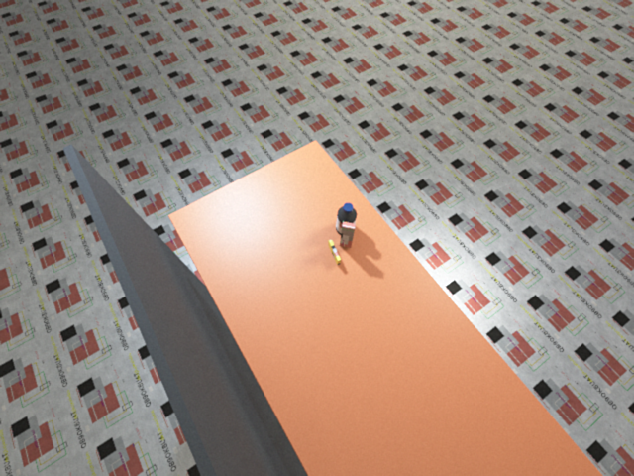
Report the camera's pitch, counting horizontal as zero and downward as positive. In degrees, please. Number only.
64

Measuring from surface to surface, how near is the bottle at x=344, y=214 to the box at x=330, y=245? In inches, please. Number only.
2

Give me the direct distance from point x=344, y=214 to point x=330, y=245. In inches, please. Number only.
4

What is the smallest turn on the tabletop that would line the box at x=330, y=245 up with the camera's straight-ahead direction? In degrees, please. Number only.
21

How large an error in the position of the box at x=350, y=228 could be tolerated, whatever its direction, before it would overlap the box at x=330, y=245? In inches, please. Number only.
1

